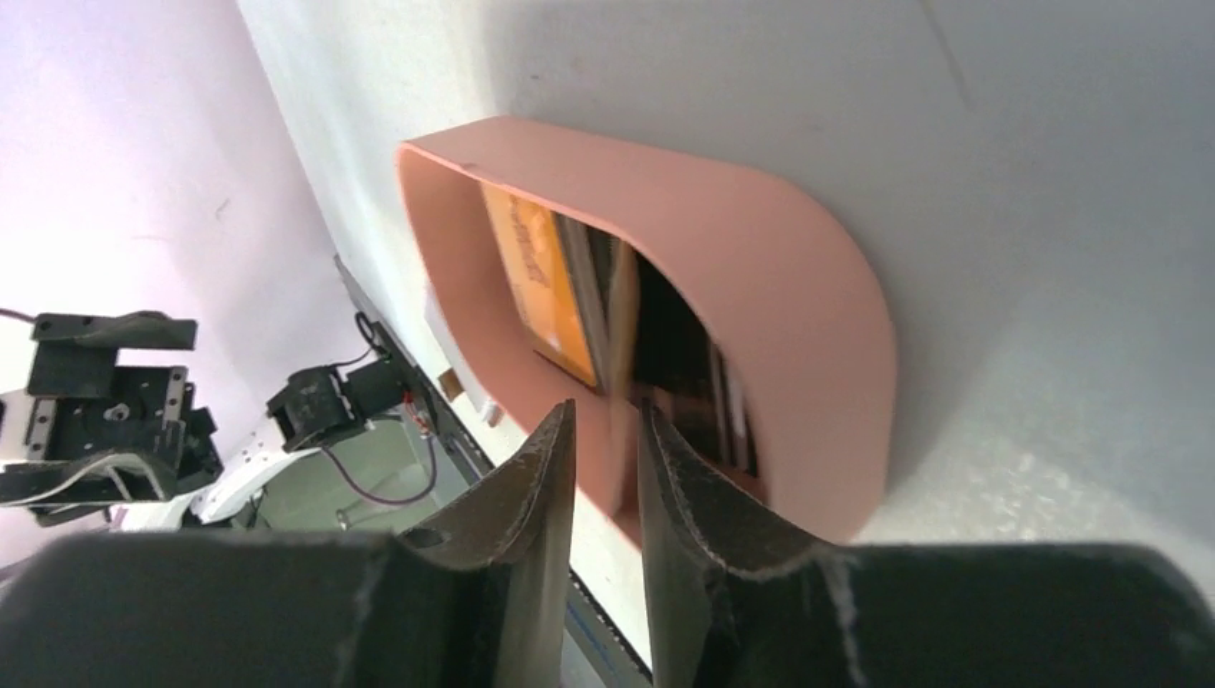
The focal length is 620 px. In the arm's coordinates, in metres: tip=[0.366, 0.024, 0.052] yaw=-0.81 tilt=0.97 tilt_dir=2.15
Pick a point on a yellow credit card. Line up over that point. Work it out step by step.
Yellow credit card: pixel (520, 218)
Where the gripper would land: (696, 367)
Error right in the picture ≈ -0.086 m
Error up in the picture ≈ 0.003 m
Picture right, in the arm's axes = (cos(yaw), sin(yaw)) = (cos(-0.81), sin(-0.81)) = (0.689, -0.724)
Picture up, in the arm's axes = (-sin(yaw), cos(yaw)) = (0.724, 0.689)
Move = error right * picture right + error up * picture up = -0.086 * (0.689, -0.724) + 0.003 * (0.724, 0.689) = (-0.057, 0.064) m
Target = tip + move = (0.366, 0.024) + (-0.057, 0.064) = (0.309, 0.088) m
Distance to move = sqrt((-0.057)^2 + 0.064^2) = 0.086 m
Lined up before moving (within 0.02 m)? 0.086 >= 0.02, so no
